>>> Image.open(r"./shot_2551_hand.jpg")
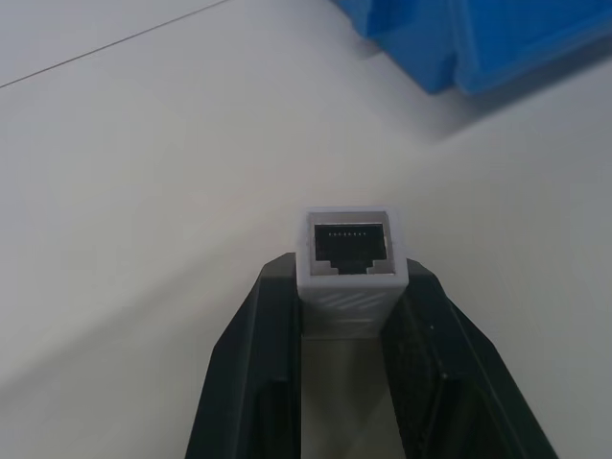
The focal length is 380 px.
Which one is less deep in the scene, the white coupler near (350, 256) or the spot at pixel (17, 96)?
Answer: The white coupler near (350, 256).
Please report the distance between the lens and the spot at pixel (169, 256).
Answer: 0.113 m.
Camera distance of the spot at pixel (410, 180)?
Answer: 0.125 m.
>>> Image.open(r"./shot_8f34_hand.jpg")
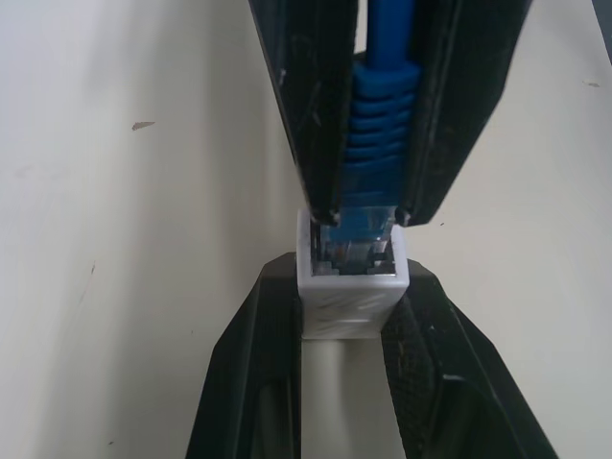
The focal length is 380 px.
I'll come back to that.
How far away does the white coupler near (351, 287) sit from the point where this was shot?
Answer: 0.070 m.
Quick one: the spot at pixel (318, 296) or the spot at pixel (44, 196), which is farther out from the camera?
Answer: The spot at pixel (44, 196).
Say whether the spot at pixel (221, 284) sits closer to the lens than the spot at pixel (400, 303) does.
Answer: Nope.
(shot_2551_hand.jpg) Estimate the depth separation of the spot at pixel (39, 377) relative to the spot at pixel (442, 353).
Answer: 0.037 m.
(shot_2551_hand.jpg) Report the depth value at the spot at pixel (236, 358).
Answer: 0.062 m.
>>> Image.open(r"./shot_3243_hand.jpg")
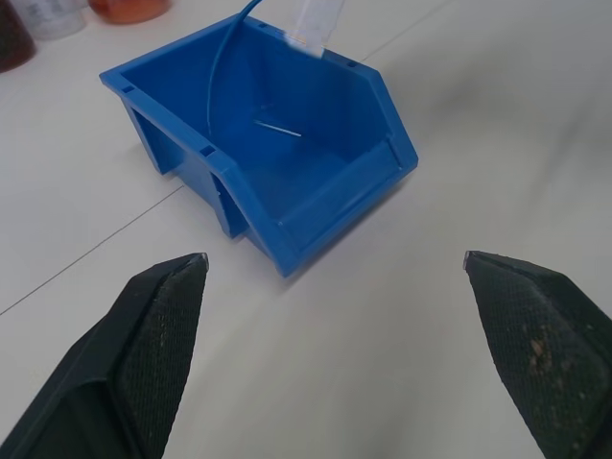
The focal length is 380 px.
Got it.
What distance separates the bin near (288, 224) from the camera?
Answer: 0.212 m.
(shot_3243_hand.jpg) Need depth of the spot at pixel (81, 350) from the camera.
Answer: 0.061 m.
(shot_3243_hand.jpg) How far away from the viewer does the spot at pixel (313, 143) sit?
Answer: 0.315 m.
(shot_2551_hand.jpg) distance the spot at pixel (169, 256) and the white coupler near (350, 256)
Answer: 0.063 m.
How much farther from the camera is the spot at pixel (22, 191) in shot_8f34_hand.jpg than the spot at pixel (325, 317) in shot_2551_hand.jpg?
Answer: 0.028 m.
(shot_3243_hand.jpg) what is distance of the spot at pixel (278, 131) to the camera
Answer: 0.328 m.
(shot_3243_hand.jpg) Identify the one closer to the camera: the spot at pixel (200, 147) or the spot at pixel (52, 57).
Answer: The spot at pixel (200, 147).
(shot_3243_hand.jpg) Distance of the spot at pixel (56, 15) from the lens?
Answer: 0.484 m.
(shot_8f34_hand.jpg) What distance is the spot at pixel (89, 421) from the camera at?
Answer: 0.090 m.
